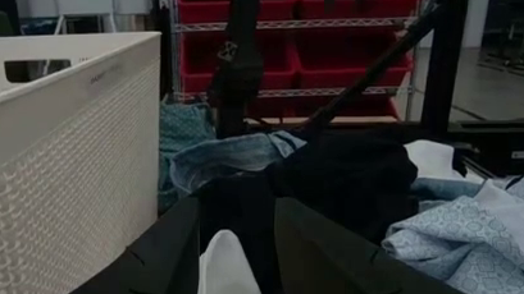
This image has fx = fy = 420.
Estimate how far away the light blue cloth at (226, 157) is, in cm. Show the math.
Actual span ≈ 14.7 cm
Endpoints: (170, 176), (292, 136)
Span in the image = √((292 - 170)² + (176 - 136)²) = 128 px
Distance = focal length · actual span / span in the image = 420 · 14.7 / 128 = 48.2 cm
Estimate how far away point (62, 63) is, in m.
0.474
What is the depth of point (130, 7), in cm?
584.0
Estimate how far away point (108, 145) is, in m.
0.266
